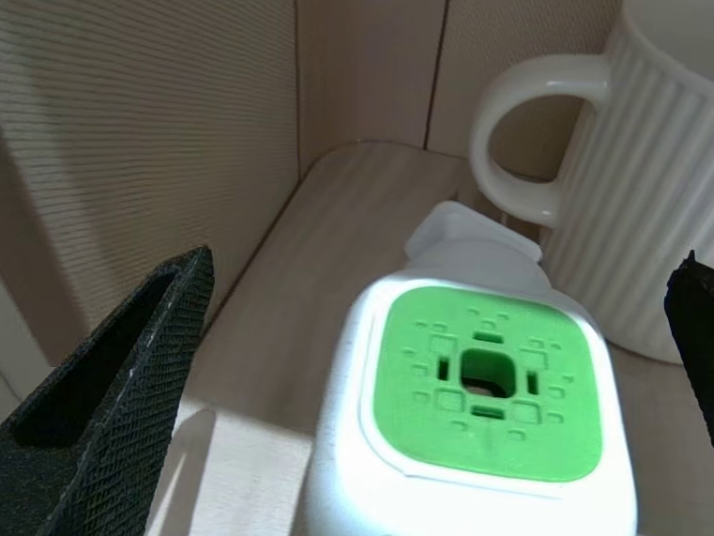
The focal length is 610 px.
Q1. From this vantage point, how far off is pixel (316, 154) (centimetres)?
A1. Its depth is about 27.7 cm.

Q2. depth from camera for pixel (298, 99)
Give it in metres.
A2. 0.243 m or so.

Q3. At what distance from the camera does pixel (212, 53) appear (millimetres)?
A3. Depth: 169 mm.

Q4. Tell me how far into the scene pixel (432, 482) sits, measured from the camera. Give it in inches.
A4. Estimated at 3.3 in.

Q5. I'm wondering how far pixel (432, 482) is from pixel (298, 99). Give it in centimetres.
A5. It's about 18.9 cm.

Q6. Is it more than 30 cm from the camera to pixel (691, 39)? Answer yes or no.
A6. no

